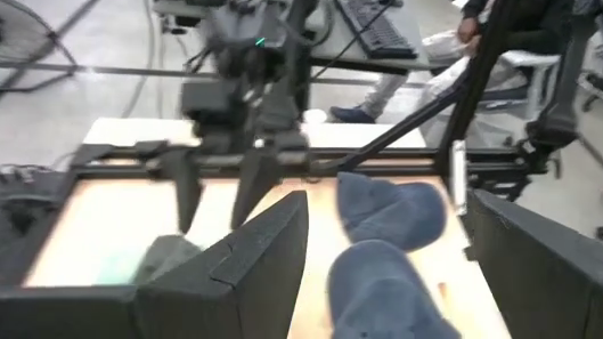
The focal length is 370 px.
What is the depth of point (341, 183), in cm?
72.1
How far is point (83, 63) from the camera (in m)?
2.506
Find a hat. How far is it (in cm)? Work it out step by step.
Position in the image: (390, 212)
Edges: (338, 206), (445, 221)
Span in pixels = √((445 - 338)² + (221 - 206)²) = 108 px
True span ≈ 20.9 cm
Depth = focal length × true span / span in pixels = 370 × 20.9 / 108 = 71.6 cm
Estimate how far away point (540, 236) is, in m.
0.073
